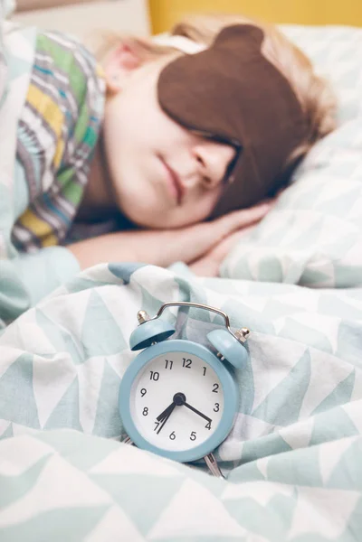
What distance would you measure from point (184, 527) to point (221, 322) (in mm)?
209

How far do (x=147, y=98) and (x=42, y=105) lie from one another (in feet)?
0.60

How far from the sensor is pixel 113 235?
90 centimetres

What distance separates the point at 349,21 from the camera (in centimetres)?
142

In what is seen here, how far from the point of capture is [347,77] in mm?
1028

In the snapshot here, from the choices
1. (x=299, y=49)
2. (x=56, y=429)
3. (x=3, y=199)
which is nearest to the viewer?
(x=56, y=429)

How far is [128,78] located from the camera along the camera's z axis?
910 mm

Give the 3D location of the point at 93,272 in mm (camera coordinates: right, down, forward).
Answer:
(-101, 2, 550)

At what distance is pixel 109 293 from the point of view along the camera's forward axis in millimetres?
523

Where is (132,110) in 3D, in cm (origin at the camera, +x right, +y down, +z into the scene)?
(-8, -27, 81)

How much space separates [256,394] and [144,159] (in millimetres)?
475

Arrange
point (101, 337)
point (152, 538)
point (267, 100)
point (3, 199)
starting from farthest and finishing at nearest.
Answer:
point (267, 100), point (3, 199), point (101, 337), point (152, 538)

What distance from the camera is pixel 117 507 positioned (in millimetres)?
322

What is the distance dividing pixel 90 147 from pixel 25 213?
0.16 m

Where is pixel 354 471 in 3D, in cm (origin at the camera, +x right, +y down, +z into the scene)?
(13, 15, 36)

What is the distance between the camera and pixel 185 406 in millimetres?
453

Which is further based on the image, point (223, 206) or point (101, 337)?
point (223, 206)

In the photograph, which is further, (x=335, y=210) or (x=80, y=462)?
(x=335, y=210)

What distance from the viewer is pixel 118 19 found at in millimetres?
1591

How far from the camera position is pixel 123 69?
959 millimetres

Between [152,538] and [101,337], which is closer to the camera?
[152,538]

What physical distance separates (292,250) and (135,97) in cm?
39

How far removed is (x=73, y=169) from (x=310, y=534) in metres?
0.67
